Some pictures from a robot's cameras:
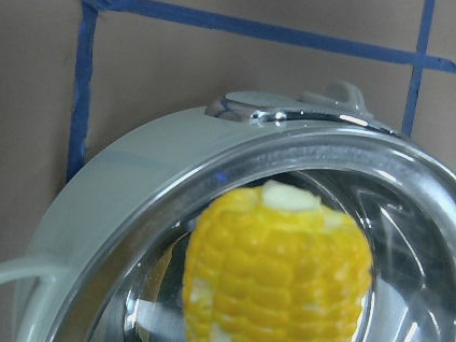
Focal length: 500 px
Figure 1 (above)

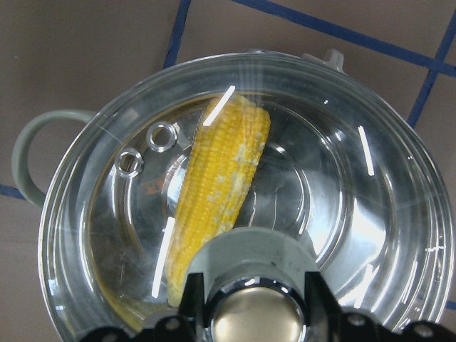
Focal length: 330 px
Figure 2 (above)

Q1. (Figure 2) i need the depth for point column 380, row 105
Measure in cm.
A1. 19.3

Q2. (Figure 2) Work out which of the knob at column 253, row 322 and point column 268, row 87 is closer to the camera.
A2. knob at column 253, row 322

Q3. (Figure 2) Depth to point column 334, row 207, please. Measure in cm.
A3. 28.8

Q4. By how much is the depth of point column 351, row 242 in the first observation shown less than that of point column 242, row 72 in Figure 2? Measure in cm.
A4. 7.9

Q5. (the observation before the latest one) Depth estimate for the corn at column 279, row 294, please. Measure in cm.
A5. 11.8

